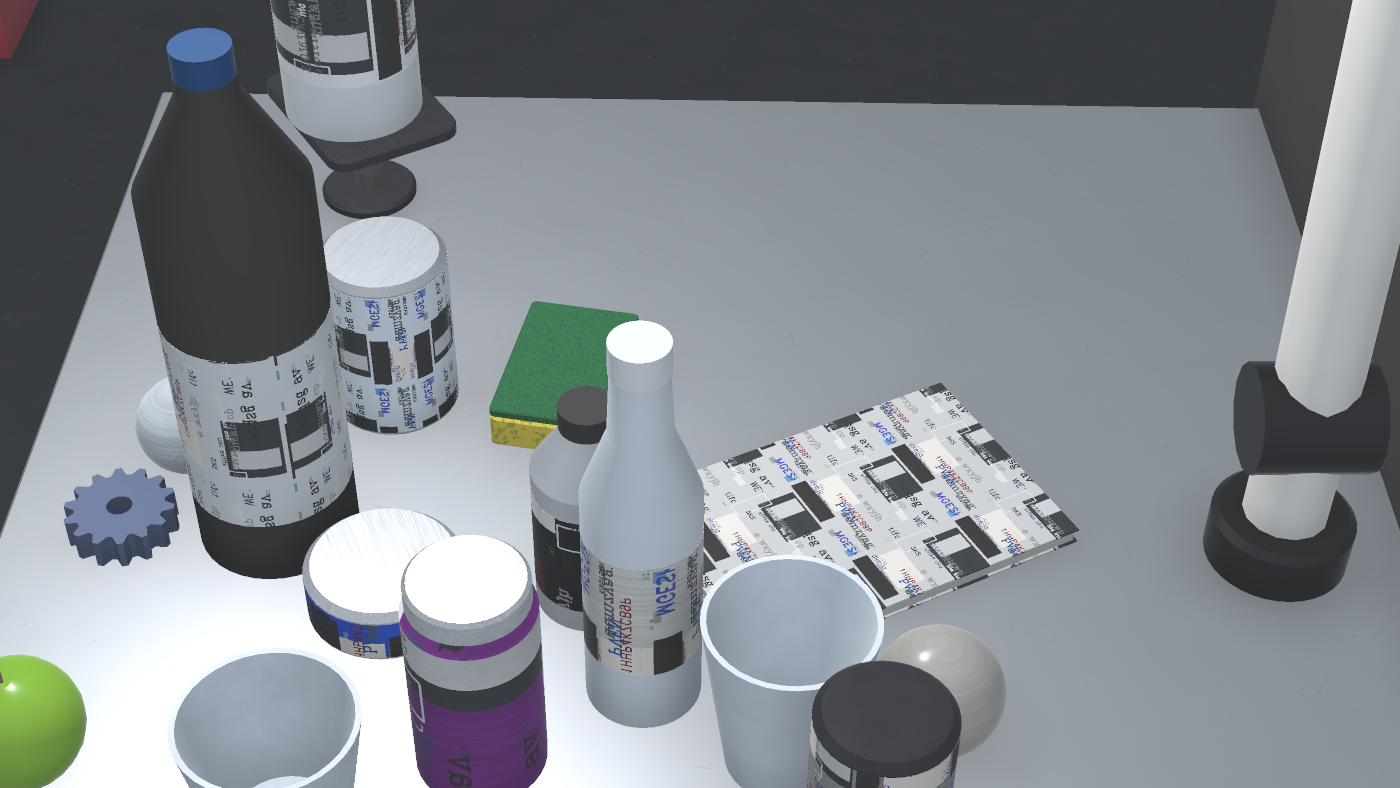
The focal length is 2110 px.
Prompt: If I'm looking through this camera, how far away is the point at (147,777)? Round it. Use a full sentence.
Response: Relative to the camera, the point at (147,777) sits at a depth of 105 centimeters.

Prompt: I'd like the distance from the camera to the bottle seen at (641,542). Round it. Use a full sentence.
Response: The bottle seen at (641,542) has a depth from the camera of 99 centimeters.

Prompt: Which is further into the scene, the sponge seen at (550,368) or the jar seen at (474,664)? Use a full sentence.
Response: Measured from the camera, the farther of the sponge seen at (550,368) and the jar seen at (474,664) is the sponge.

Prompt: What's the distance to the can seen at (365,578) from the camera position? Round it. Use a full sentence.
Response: The estimated depth of the can seen at (365,578) from the camera is 111 centimeters.

